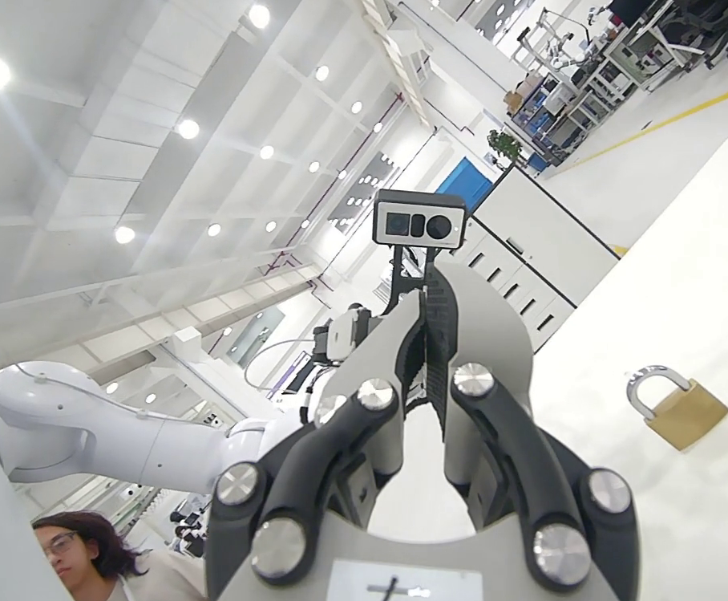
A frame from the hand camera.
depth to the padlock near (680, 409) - 23 cm
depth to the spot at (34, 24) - 241 cm
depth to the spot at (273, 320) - 662 cm
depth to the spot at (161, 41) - 301 cm
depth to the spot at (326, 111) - 532 cm
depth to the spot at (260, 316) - 666 cm
